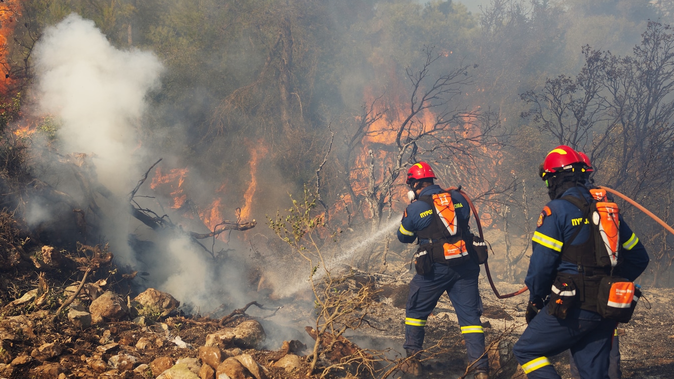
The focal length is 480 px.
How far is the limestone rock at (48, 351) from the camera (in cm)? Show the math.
Endpoints: (31, 356), (61, 344)
Physical span ≈ 29.4 cm
Span in the image = sqrt((61 - 31)^2 + (356 - 344)^2) = 32 px
Depth = focal length * physical span / span in the image = 480 * 29.4 / 32 = 441.0 cm
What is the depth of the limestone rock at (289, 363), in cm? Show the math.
Endpoints: (274, 366), (295, 354)
Physical span ≈ 24.2 cm
Span in the image = sqrt((295 - 274)^2 + (366 - 354)^2) = 24 px
Depth = focal length * physical span / span in the image = 480 * 24.2 / 24 = 484.0 cm
